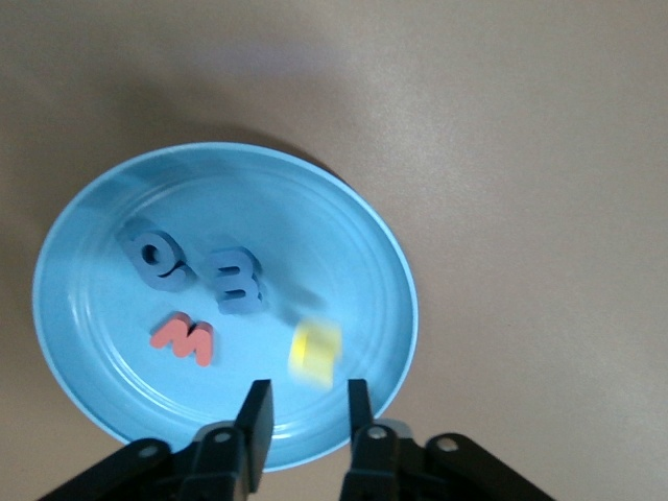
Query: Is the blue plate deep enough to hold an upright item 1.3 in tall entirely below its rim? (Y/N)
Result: N
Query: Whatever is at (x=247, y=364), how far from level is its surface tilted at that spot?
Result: 1°
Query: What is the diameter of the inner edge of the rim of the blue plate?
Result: 7.3 in
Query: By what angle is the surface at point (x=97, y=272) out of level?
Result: 21°
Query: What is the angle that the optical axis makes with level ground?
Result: 70°
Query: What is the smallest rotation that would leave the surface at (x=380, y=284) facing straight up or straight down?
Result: 21°
